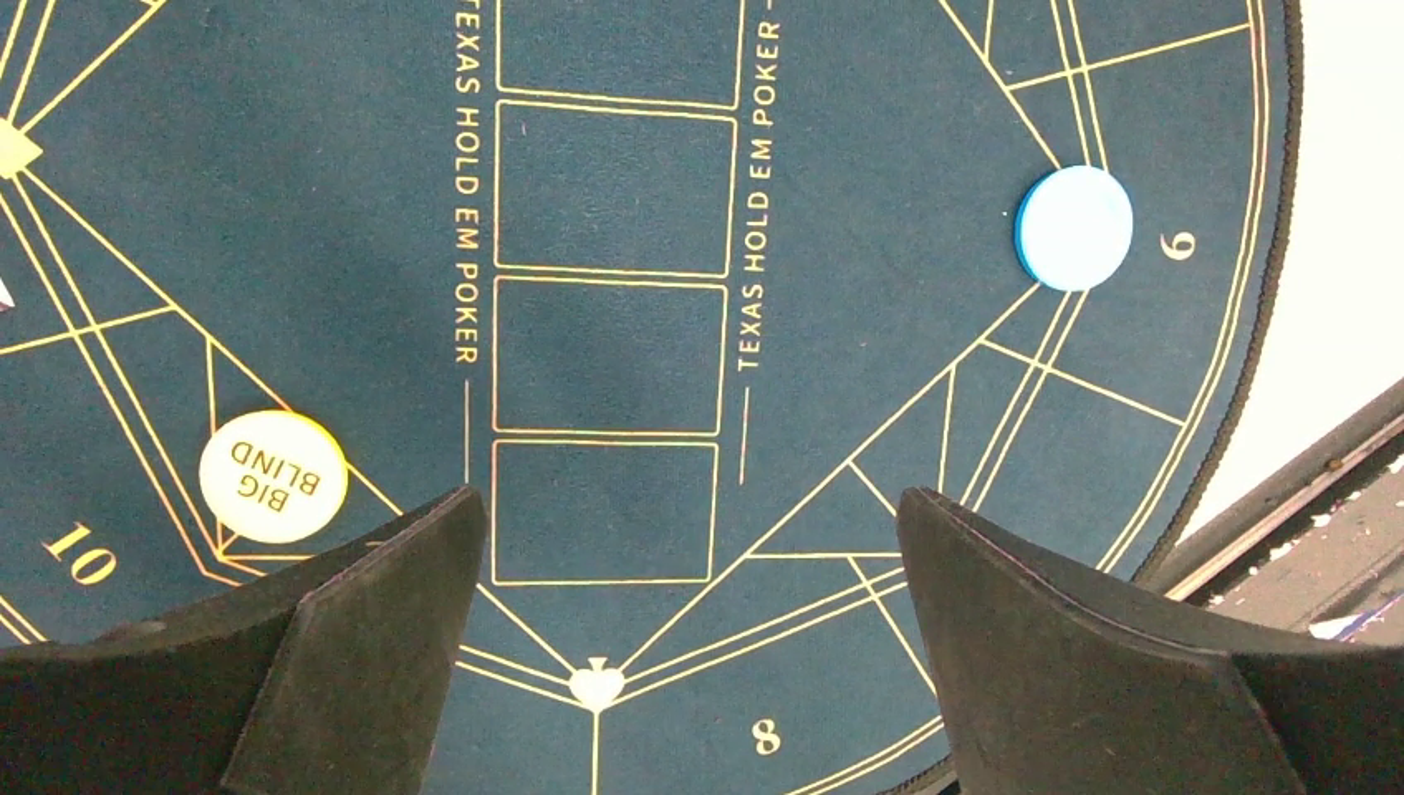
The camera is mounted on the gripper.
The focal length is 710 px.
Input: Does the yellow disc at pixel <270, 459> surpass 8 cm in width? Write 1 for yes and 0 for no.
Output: 0
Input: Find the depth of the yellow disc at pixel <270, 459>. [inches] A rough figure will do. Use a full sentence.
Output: Looking through the camera, the yellow disc at pixel <270, 459> is about 10 in away.
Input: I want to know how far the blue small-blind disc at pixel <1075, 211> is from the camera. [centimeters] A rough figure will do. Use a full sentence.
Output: The camera is separated from the blue small-blind disc at pixel <1075, 211> by 29 cm.
